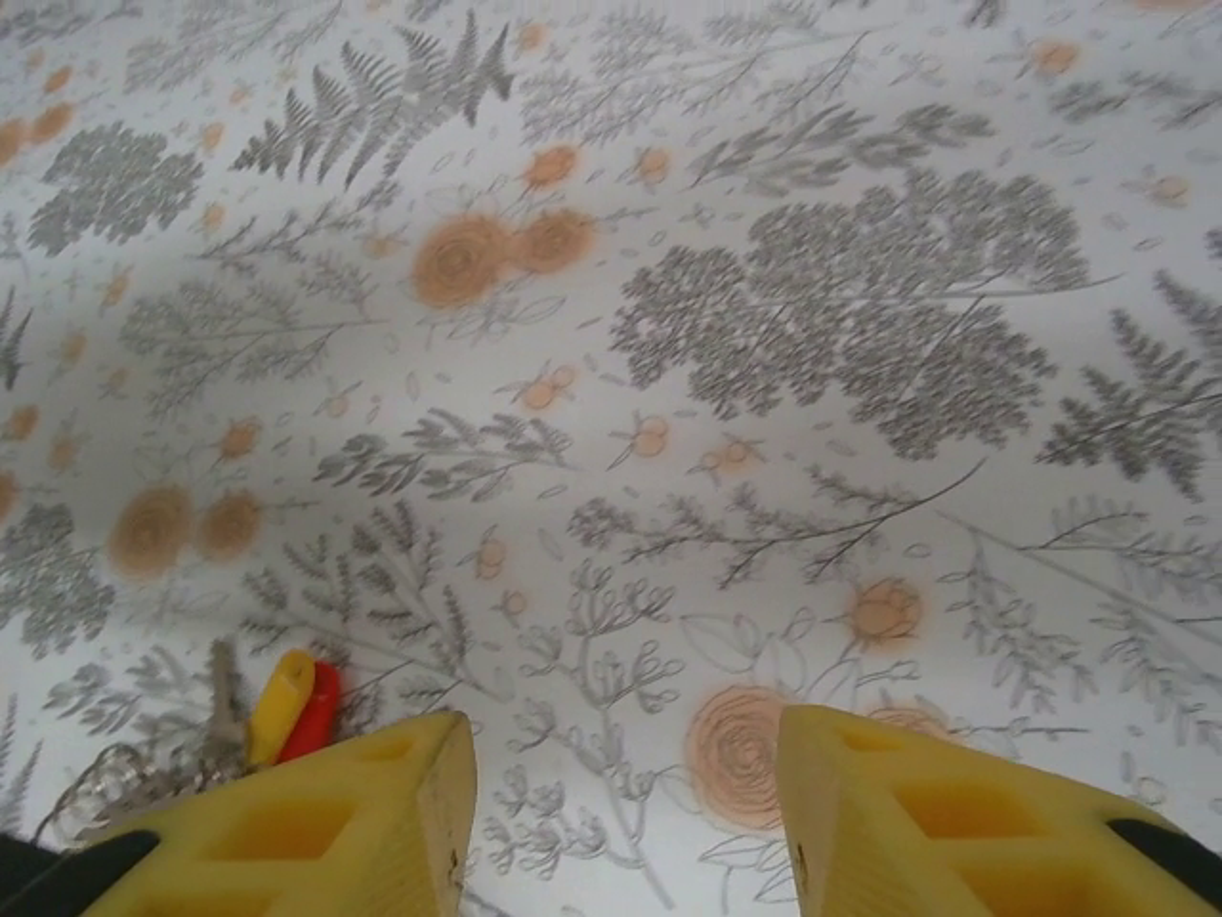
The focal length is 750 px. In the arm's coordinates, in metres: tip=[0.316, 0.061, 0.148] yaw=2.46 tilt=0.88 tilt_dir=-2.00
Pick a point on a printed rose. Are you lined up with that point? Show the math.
Printed rose: at (736, 726)
Spot straight below the gripper: (762, 759)
Error right in the picture ~ -0.007 m
Error up in the picture ~ 0.009 m
Picture right, in the arm's axes = (cos(yaw), sin(yaw)) = (cos(2.46), sin(2.46)) = (-0.777, 0.630)
Picture up, in the arm's axes = (-sin(yaw), cos(yaw)) = (-0.630, -0.777)
Move = error right * picture right + error up * picture up = -0.007 * (-0.777, 0.630) + 0.009 * (-0.630, -0.777) = (0.000, -0.011) m
Target = tip + move = (0.316, 0.061) + (0.000, -0.011) = (0.316, 0.050) m
Distance to move = sqrt(0.000**2 + (-0.011)**2) = 0.011 m
Lined up (within 0.02 m)? 0.011 < 0.02, so yes
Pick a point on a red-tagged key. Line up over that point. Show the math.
Red-tagged key: at (312, 734)
Spot straight below the gripper: (762, 759)
Error right in the picture ~ -0.149 m
Error up in the picture ~ 0.011 m
Picture right, in the arm's axes = (cos(yaw), sin(yaw)) = (cos(2.46), sin(2.46)) = (-0.777, 0.630)
Picture up, in the arm's axes = (-sin(yaw), cos(yaw)) = (-0.630, -0.777)
Move = error right * picture right + error up * picture up = -0.149 * (-0.777, 0.630) + 0.011 * (-0.630, -0.777) = (0.109, -0.102) m
Target = tip + move = (0.316, 0.061) + (0.109, -0.102) = (0.425, -0.041) m
Distance to move = sqrt(0.109**2 + (-0.102)**2) = 0.149 m
Lined up already (within 0.02 m)? 0.149 >= 0.02, so no
